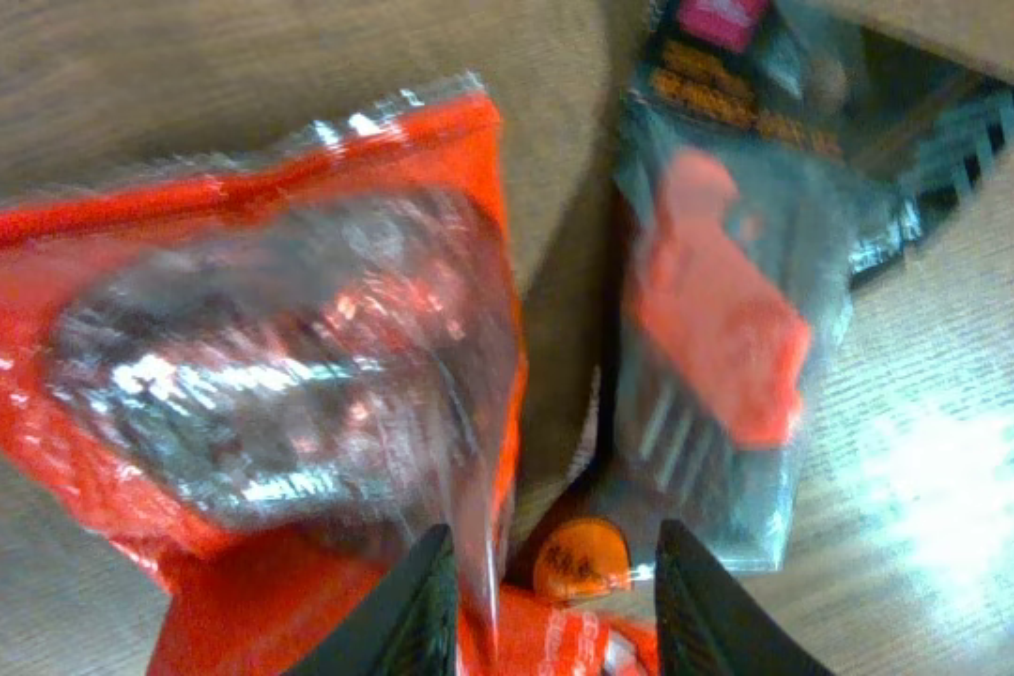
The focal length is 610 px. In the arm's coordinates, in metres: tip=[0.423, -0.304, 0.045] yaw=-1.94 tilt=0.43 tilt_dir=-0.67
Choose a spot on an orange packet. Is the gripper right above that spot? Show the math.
Orange packet: at (241, 376)
Going straight down, the gripper lands at: (529, 471)
Error right in the image ≈ -0.052 m
Error up in the image ≈ 0.026 m
Image right, in the arm's axes = (cos(yaw), sin(yaw)) = (cos(-1.94), sin(-1.94)) = (-0.361, -0.933)
Image up, in the arm's axes = (-sin(yaw), cos(yaw)) = (0.933, -0.361)
Move = error right × image right + error up × image up = -0.052 × (-0.361, -0.933) + 0.026 × (0.933, -0.361) = (0.043, 0.039) m
Target = tip + move = (0.423, -0.304) + (0.043, 0.039) = (0.466, -0.265) m
Distance to move = √(0.043² + 0.039²) = 0.058 m
Lined up (within 0.02 m)? 0.058 ≥ 0.02, so no
